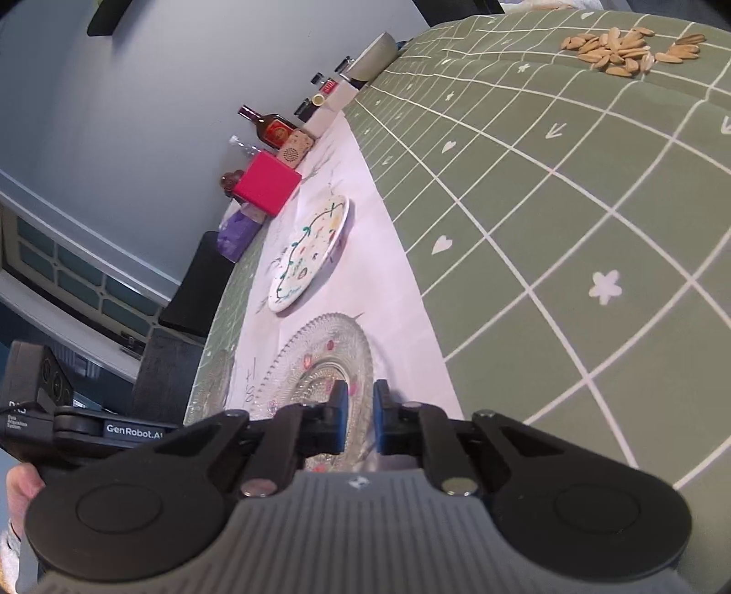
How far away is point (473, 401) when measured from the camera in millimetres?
123

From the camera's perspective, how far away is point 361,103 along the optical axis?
0.64 meters

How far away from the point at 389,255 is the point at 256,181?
577 mm

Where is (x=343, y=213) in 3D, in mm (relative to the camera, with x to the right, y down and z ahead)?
(-16, -95, 335)

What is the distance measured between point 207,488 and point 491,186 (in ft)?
0.62

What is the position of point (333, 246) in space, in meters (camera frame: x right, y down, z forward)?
(-0.023, -0.054, 0.297)

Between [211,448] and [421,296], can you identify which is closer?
[211,448]

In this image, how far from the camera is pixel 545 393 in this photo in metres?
0.10

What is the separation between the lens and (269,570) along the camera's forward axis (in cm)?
3.7

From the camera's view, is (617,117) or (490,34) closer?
(617,117)

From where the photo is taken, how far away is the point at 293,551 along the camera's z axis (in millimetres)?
41

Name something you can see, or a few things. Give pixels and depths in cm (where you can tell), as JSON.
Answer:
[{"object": "seeds", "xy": [630, 48]}, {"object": "red box", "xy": [267, 187], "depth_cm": 70.5}]

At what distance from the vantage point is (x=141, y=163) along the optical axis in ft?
3.11

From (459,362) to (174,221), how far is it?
1.26 m

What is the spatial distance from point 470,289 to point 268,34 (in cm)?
103.9

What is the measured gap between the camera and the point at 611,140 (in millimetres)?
112

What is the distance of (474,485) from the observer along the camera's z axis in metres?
0.06
